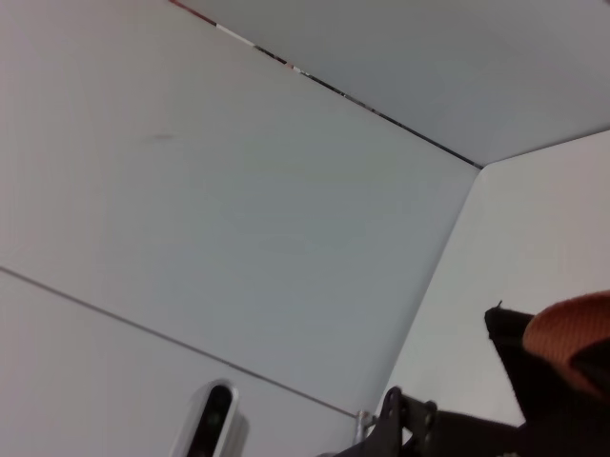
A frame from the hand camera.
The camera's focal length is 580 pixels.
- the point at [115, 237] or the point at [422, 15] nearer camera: point at [422, 15]
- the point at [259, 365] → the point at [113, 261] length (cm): 23.6
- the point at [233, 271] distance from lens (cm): 77.8
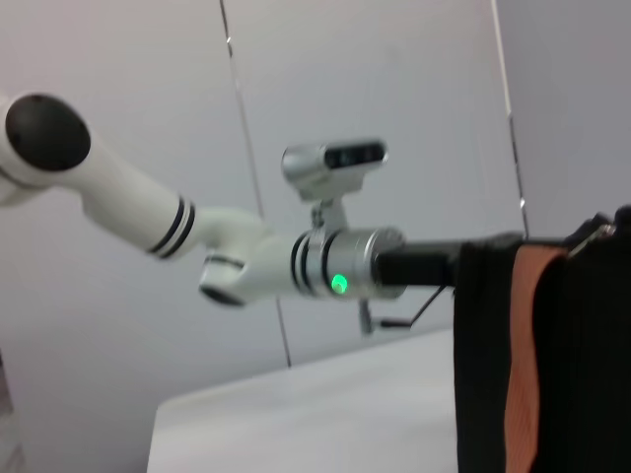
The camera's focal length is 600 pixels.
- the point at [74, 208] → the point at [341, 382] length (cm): 43.5
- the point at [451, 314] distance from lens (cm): 92.3
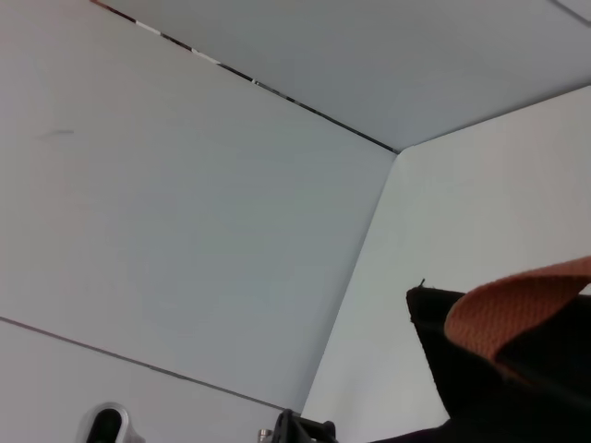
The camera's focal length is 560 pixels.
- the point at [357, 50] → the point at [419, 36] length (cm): 8.2
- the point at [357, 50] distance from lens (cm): 61.5
